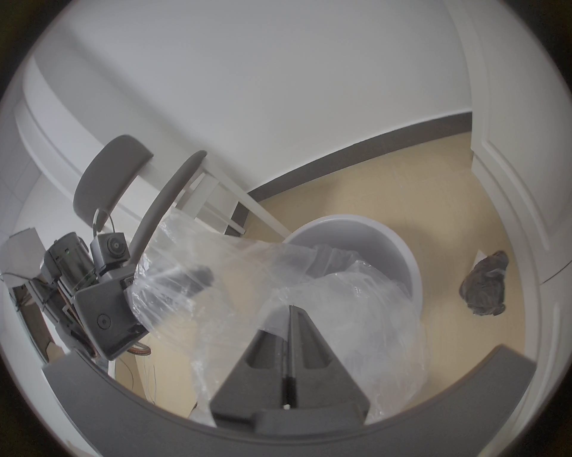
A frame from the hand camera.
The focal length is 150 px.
i need the depth for the point at 252,93
approximately 17.1 inches

How far back from the lens is the point at 216,119?
approximately 21.2 inches

Can you tell if the point at 275,137 is more than 50 inches away from the camera?
no

By how much does the camera's distance to the point at 303,151 exceed its distance to the point at 351,210?
approximately 4.6 inches

How far apart are the point at 252,93 and the point at 382,203 in real space, point to point?
approximately 23.4 inches

how far away is the point at 178,105 from the point at 275,137
approximately 18.7 inches

Depth to the point at 178,105, please.
approximately 18.6 inches

